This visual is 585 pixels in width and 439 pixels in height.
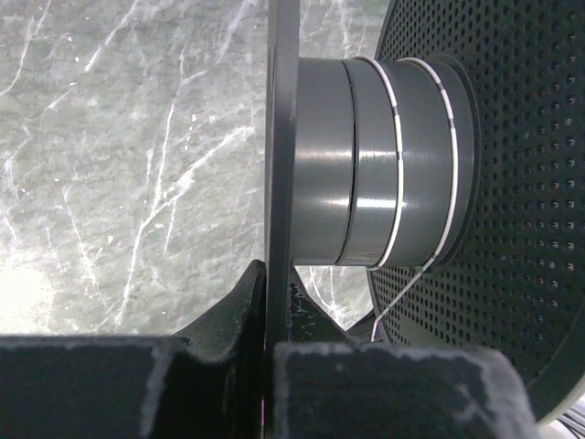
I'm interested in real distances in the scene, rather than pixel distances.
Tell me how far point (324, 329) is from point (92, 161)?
1.124ft

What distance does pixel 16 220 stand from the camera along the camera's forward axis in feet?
1.11

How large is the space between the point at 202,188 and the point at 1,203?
177mm

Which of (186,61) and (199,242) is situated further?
(199,242)

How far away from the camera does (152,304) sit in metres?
0.42

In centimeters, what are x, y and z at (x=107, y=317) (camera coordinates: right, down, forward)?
(-18.9, 10.0, 40.0)

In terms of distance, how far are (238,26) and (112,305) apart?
0.31 metres

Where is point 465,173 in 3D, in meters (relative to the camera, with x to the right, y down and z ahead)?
(0.058, -0.016, 0.133)

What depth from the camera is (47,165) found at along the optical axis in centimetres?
34.1

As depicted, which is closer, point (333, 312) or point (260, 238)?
point (260, 238)

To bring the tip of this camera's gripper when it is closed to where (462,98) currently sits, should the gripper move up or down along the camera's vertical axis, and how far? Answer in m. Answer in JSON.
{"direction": "up", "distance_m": 0.060}

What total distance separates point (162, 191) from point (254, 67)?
163 mm

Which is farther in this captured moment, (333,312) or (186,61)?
(333,312)

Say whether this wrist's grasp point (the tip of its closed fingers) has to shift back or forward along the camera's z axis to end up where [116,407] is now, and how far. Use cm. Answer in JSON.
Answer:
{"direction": "back", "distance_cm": 11.9}

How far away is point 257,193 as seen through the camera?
0.46 m

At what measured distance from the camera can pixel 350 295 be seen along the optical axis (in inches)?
22.93

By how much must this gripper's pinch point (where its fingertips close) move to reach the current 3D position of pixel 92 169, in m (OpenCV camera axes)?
(-0.177, -0.064, 0.211)

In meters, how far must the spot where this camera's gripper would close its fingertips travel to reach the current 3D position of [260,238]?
0.33

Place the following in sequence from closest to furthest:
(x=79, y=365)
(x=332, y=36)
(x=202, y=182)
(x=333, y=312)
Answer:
(x=79, y=365) → (x=202, y=182) → (x=332, y=36) → (x=333, y=312)

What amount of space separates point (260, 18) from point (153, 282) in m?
0.30

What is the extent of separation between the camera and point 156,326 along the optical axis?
431mm

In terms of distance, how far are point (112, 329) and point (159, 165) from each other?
0.18 meters

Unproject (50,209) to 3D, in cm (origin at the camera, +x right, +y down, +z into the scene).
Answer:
(-21.6, -0.9, 35.0)

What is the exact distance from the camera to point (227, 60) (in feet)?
1.32

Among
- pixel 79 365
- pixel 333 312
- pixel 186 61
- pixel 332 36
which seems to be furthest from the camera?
pixel 333 312

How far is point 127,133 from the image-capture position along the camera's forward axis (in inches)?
14.53

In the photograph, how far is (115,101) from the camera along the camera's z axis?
357 millimetres
